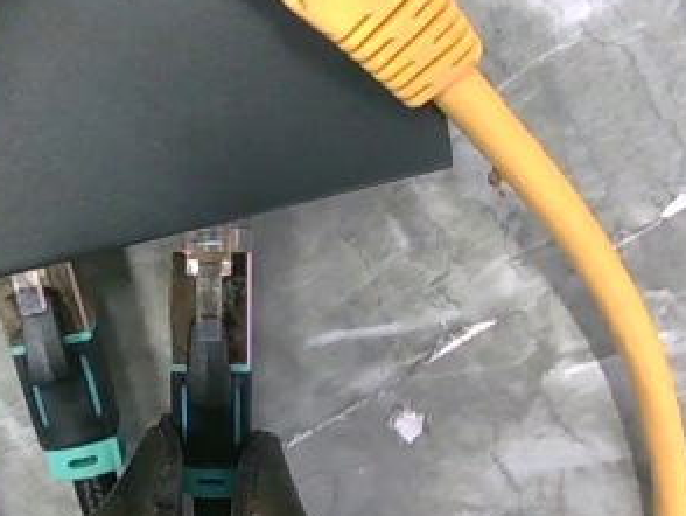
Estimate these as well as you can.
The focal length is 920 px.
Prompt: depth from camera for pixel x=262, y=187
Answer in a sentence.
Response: Its depth is about 114 millimeters.

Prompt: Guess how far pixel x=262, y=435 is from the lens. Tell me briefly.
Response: Maybe 138 millimeters.

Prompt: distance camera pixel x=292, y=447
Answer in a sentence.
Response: The depth is 153 millimeters.

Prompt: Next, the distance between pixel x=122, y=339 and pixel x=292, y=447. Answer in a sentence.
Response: It's about 34 millimeters.

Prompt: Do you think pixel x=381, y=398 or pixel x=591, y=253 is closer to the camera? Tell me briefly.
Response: Pixel x=591, y=253, by the look of it.

